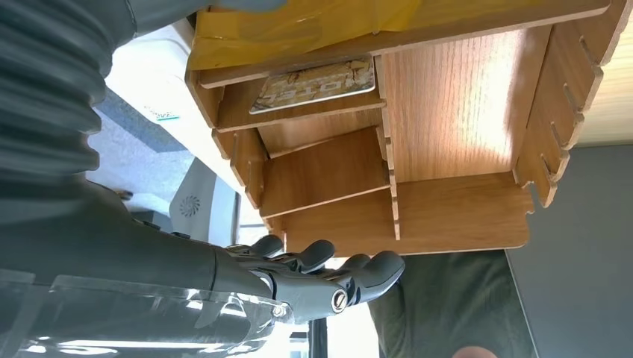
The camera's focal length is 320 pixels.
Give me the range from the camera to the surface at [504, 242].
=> It's about 9.2in away.
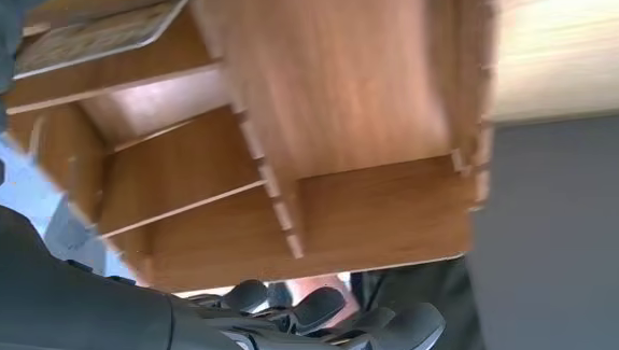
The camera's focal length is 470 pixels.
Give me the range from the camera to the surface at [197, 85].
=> It's about 9.5in away.
